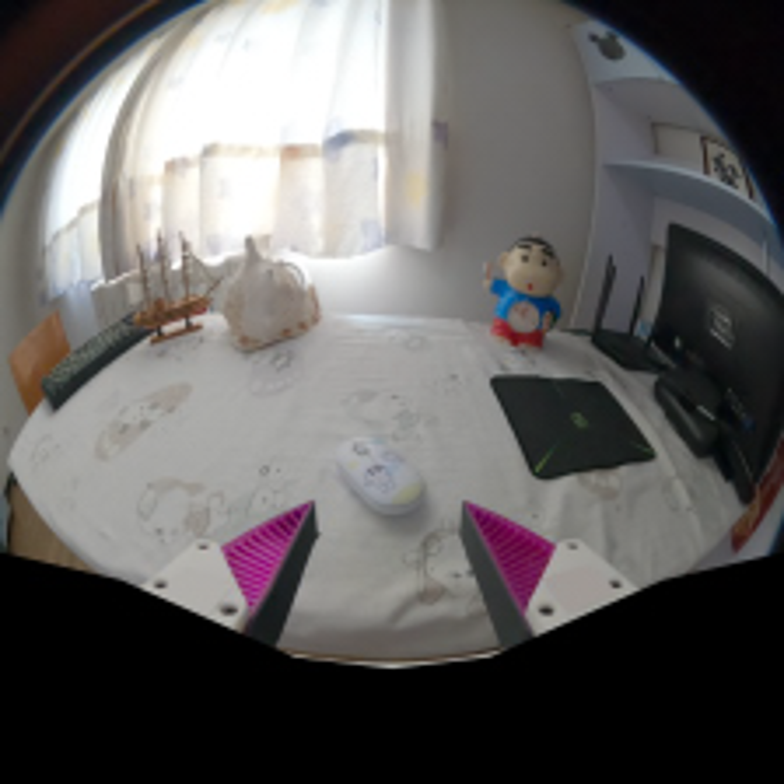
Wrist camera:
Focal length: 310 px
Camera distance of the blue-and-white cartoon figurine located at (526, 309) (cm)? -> about 53.1 centimeters
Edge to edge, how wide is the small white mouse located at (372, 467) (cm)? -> about 5.4 centimeters
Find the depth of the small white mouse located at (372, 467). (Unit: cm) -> about 28.5 centimeters
